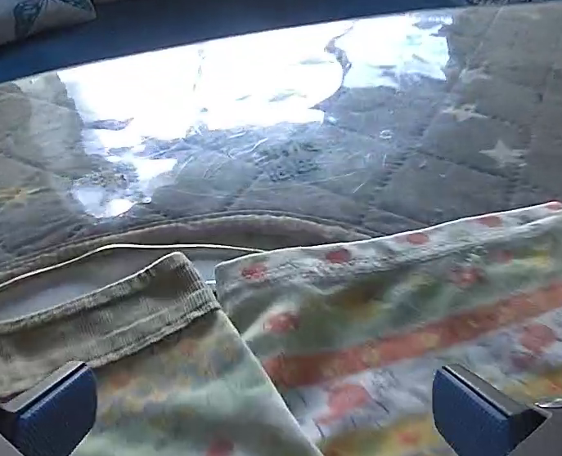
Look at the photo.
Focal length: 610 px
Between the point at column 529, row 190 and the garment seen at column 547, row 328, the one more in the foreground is the garment seen at column 547, row 328.
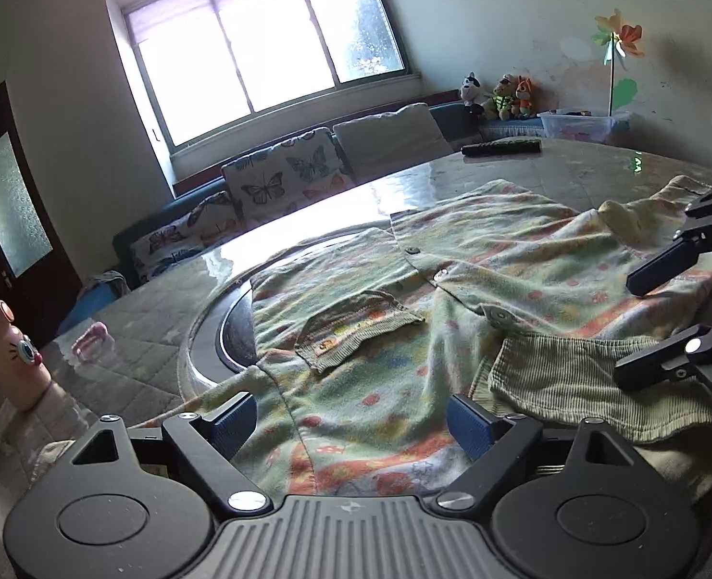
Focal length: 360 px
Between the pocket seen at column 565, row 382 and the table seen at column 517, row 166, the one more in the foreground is the pocket.
